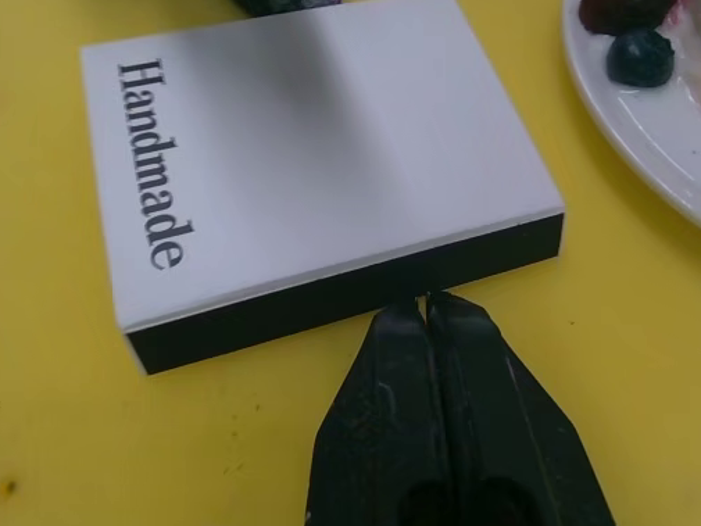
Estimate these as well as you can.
Question: depth of point (238,392)
Round it.
Answer: 4 inches, roughly.

Question: Can you tell how far point (170,512) is from the camera? Round it.
Answer: 4 inches from the camera.

Question: Check whether the distance from the camera to point (555,442) exceeds 5 inches.
Answer: No

